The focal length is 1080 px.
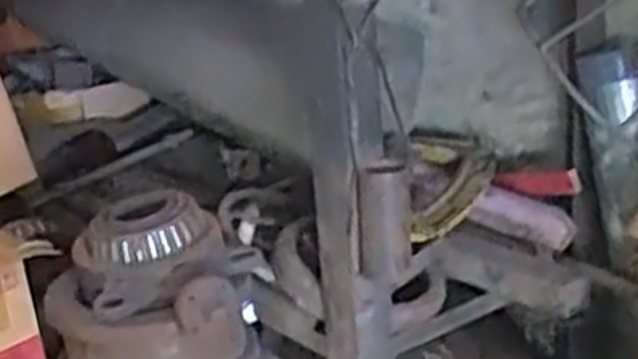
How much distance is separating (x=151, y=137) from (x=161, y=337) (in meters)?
0.702

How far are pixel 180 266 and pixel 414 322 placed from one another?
270 mm

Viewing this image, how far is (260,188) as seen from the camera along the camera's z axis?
149.7cm

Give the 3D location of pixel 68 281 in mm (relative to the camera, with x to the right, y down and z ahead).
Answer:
(-283, 115, 1196)

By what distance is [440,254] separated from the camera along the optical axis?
1256mm

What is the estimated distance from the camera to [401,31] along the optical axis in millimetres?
1526

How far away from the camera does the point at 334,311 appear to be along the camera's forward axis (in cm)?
113.7

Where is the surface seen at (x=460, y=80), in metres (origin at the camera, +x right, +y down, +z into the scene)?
(0.197, -0.138, 1.549)

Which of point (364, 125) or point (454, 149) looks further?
point (454, 149)

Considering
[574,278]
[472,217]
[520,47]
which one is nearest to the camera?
[574,278]

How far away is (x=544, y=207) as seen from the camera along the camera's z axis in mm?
1327

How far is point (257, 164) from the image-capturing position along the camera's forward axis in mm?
1506

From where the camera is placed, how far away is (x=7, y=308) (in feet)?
3.696

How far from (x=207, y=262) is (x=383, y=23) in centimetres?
53.4

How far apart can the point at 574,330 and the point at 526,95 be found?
31.5 centimetres

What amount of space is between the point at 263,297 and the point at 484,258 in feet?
0.866

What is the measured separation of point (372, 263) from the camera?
1.088 metres

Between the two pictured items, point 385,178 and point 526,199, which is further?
point 526,199

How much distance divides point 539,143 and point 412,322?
0.371 metres

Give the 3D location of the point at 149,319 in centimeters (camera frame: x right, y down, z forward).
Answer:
(-17.2, 14.3, 108.6)

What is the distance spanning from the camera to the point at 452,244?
126.5 cm

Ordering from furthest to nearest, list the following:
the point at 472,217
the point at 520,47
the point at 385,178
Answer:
1. the point at 520,47
2. the point at 472,217
3. the point at 385,178
